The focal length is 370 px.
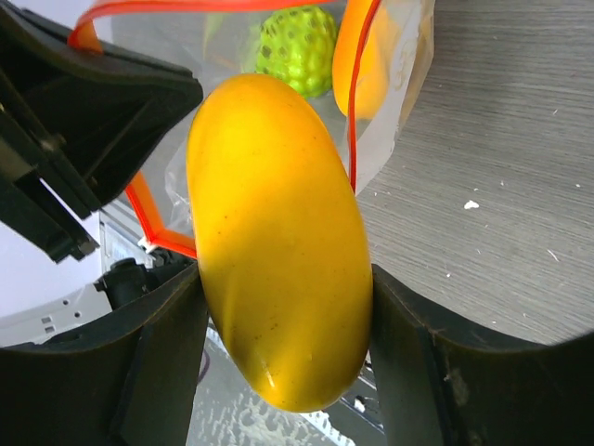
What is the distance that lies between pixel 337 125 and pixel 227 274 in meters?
0.265

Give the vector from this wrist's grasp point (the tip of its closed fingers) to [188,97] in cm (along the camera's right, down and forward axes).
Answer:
(-4.9, -8.2, 3.0)

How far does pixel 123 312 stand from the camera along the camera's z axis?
0.093 meters

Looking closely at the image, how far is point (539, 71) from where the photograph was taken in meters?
0.239

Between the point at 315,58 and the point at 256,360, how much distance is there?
24.7cm

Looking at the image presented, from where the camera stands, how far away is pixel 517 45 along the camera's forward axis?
9.61 inches

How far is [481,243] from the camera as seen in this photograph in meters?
0.285

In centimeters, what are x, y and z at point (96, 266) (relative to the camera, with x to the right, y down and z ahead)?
(-41.7, 8.3, 77.0)

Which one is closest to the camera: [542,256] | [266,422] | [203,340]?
[203,340]

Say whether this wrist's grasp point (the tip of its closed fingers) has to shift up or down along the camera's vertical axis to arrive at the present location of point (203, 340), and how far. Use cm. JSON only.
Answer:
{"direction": "down", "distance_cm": 2.4}

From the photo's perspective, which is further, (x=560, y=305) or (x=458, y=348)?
(x=560, y=305)

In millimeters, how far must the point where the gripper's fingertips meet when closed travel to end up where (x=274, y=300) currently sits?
44

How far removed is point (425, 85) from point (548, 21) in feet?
0.273

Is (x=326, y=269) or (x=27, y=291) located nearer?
(x=326, y=269)

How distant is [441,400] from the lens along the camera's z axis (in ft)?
0.235

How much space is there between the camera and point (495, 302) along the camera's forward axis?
0.287 metres

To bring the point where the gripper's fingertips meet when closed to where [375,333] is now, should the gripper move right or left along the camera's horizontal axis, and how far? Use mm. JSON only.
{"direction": "right", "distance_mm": 31}

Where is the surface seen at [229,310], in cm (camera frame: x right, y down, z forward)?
(-1.9, 2.6, 11.2)

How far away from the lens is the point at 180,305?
10.7 centimetres

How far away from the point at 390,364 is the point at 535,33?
0.248 m

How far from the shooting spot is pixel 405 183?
315 millimetres

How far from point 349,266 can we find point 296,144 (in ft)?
0.132

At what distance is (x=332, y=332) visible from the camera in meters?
0.107

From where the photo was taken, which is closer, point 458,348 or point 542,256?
point 458,348

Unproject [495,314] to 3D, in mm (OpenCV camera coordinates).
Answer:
(162, 69, 288)

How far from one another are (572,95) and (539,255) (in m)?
0.109

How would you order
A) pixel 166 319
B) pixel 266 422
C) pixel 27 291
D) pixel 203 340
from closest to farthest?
pixel 166 319 < pixel 203 340 < pixel 266 422 < pixel 27 291
